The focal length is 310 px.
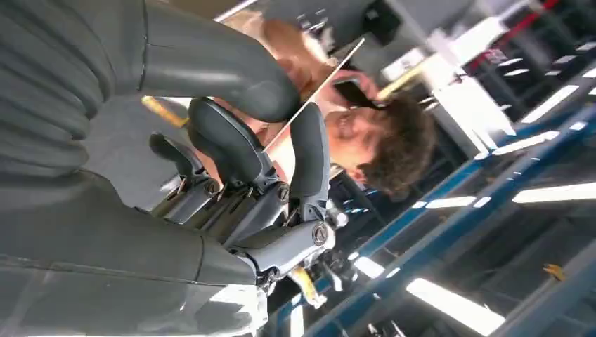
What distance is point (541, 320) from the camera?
5.881 feet

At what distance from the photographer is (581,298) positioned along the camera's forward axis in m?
1.778

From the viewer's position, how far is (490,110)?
407.4 centimetres

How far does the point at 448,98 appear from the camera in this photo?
4.147 metres

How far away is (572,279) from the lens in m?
1.773

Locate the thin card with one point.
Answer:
[315, 93]
